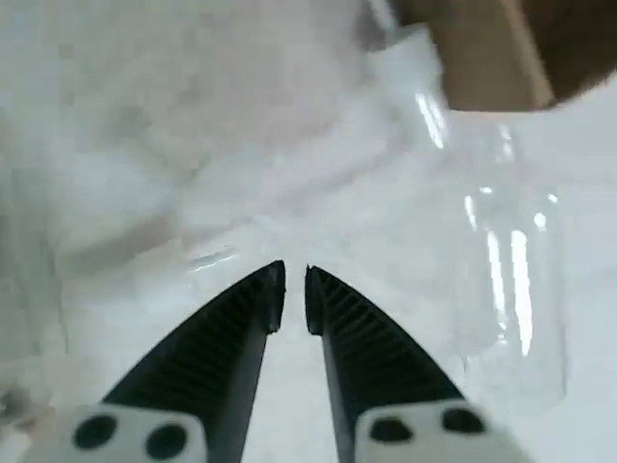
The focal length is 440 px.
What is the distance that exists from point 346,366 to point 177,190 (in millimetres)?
99

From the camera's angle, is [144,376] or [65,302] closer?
[144,376]

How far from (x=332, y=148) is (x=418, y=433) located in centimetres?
12.1

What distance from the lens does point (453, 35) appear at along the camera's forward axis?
153 mm

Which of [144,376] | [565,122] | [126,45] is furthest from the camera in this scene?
[565,122]

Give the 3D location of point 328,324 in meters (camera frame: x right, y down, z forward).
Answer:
(0.005, 0.024, 0.114)

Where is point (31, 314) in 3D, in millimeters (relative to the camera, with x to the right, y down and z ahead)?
(-100, 30, 161)

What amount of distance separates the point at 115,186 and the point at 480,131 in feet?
0.503

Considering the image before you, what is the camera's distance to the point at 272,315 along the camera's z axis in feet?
0.412

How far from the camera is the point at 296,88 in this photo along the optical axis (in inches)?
6.59

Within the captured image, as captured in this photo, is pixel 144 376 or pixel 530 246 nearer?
pixel 144 376

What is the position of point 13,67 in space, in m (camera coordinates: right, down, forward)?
(-0.094, -0.052, 0.142)

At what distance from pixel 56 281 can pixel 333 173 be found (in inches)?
4.34

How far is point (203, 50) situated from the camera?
157 millimetres

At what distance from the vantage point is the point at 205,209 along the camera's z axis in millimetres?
168

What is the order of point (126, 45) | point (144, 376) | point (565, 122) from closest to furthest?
point (144, 376) < point (126, 45) < point (565, 122)

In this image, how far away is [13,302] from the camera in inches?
6.23

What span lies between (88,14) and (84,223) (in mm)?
70

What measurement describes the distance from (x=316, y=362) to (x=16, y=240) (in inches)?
4.86

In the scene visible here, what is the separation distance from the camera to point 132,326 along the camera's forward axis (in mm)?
171

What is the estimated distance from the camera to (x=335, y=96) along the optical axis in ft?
0.564

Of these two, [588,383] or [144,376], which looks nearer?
[144,376]

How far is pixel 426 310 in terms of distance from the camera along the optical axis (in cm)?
20.2
